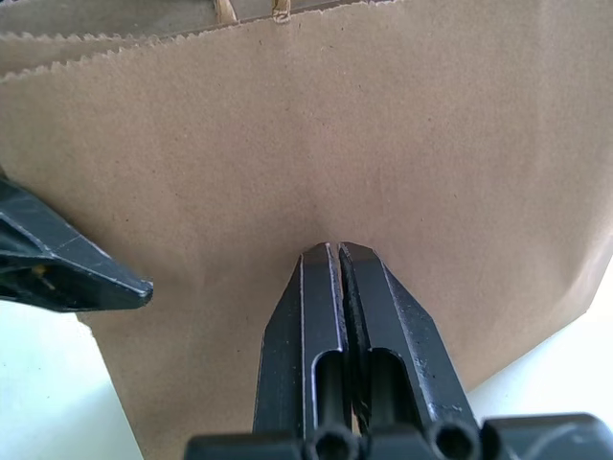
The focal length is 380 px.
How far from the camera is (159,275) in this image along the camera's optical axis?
8.9 cm

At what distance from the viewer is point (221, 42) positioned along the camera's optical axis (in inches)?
3.06

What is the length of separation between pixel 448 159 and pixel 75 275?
0.316 ft

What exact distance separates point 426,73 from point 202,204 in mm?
65

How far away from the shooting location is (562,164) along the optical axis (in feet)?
0.399

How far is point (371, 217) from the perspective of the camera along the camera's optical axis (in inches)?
4.04

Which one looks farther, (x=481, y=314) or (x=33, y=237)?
(x=481, y=314)

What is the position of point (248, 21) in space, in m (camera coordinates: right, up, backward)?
(-0.011, 0.045, -0.080)

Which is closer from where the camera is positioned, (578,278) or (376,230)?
(376,230)

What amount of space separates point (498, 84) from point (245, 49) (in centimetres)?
7.1

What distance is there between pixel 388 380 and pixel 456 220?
66mm

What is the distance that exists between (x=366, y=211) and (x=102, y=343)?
0.074 m

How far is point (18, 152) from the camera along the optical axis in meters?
0.071

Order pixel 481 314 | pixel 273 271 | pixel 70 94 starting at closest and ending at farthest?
1. pixel 70 94
2. pixel 273 271
3. pixel 481 314

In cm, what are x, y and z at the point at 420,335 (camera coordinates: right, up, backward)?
(2.0, -1.8, -6.5)

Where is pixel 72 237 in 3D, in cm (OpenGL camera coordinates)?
(-4.6, -0.1, -7.5)

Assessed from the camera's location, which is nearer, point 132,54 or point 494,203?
point 132,54

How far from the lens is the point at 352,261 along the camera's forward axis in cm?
8.4

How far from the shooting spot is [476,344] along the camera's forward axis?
13.7 cm

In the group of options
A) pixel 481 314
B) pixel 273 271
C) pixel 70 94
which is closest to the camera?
pixel 70 94

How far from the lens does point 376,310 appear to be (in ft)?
0.224

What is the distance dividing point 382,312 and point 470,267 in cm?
6.5

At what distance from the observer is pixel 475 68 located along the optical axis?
10.1 centimetres
